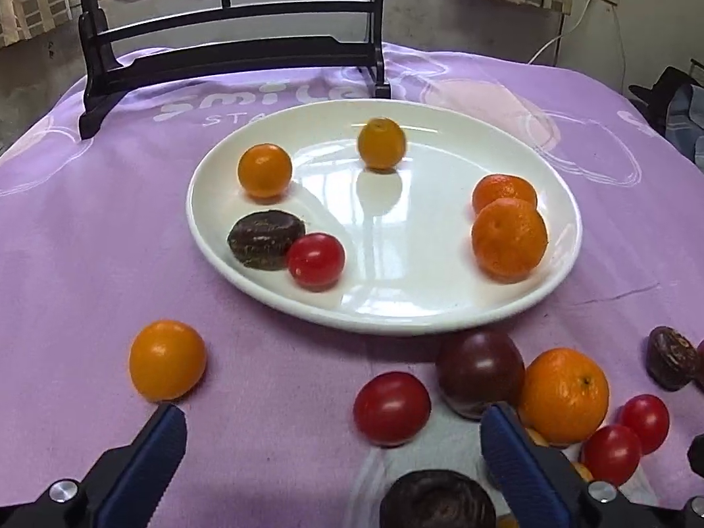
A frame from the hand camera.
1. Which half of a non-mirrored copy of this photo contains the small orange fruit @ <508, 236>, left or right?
right
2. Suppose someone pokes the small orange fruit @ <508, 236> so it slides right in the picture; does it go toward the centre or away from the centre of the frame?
away from the centre
